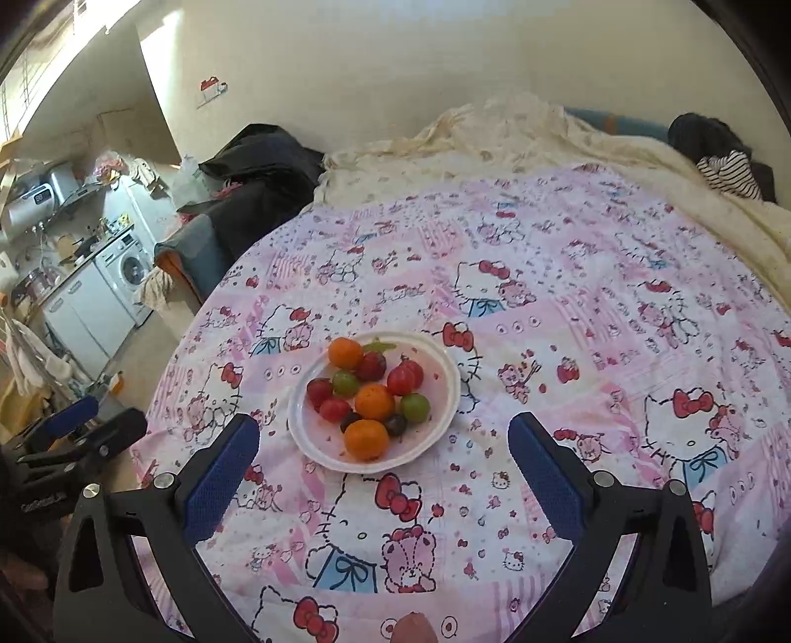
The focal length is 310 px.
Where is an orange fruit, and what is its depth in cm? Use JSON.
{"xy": [366, 438], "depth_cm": 27.9}
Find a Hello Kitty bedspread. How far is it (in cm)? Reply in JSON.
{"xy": [578, 302], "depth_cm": 33.2}
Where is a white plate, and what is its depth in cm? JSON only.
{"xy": [320, 438], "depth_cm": 32.0}
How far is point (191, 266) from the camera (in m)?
0.548
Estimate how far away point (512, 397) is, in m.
0.295
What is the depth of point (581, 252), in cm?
41.6
